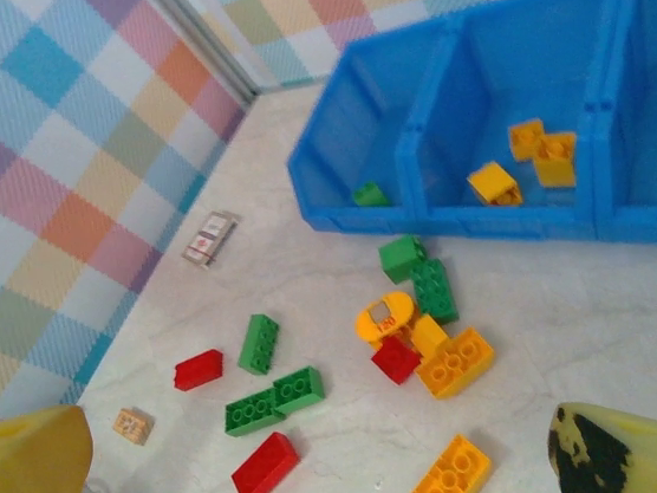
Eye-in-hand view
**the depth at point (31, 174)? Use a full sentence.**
The camera sees point (31, 174) at a depth of 27 inches.

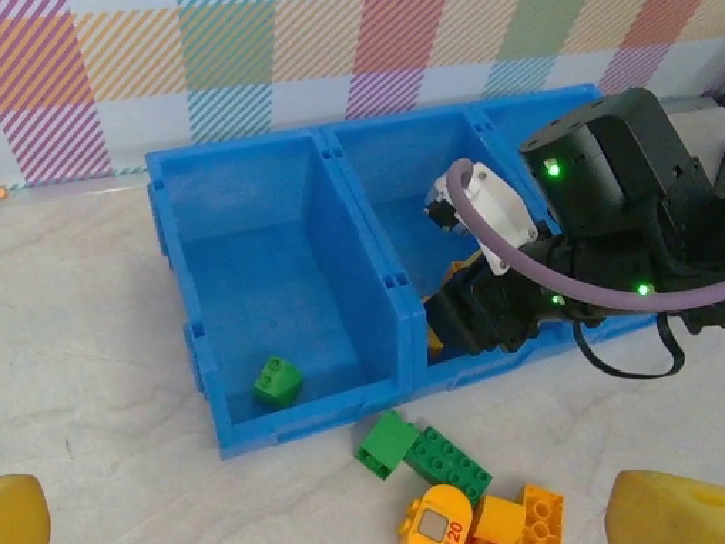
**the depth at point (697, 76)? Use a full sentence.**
The camera sees point (697, 76) at a depth of 33 inches.

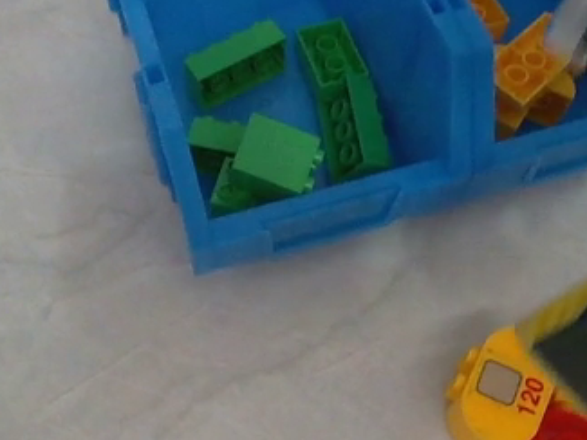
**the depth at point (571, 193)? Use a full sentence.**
The camera sees point (571, 193) at a depth of 17 inches.

